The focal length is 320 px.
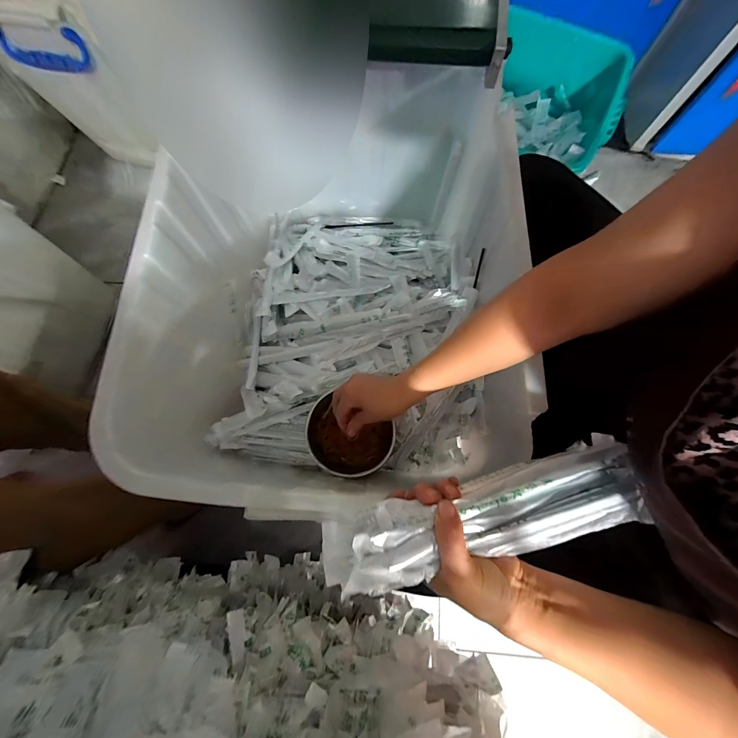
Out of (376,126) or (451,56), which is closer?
(451,56)

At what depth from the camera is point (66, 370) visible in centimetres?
73.6

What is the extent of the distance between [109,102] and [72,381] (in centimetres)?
63.8

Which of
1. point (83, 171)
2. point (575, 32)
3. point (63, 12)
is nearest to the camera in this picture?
point (63, 12)

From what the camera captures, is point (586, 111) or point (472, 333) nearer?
point (472, 333)

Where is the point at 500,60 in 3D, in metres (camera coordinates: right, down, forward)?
(0.178, -0.420, 0.434)

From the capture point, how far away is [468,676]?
27.9 cm

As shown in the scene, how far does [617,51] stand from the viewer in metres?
0.693

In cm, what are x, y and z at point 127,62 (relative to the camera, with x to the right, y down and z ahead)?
(-48.1, -61.1, 63.6)

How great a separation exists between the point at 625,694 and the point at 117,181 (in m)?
1.421

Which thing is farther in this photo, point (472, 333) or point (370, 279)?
point (370, 279)

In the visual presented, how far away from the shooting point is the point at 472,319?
0.332 m

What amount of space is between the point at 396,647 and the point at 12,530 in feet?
1.478

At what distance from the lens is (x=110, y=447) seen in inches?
13.63

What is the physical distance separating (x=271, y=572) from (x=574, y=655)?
1.257ft

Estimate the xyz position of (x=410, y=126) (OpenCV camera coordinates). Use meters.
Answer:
(0.084, -0.498, 0.654)

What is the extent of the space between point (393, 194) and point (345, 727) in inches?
35.79

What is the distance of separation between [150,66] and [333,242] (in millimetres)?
486

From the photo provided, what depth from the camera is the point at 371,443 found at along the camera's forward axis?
1.636 ft

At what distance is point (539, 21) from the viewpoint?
680mm

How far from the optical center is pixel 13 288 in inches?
23.92

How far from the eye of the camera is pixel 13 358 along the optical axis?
59.2 cm

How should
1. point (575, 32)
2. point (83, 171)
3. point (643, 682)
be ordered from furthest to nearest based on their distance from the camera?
point (83, 171)
point (575, 32)
point (643, 682)
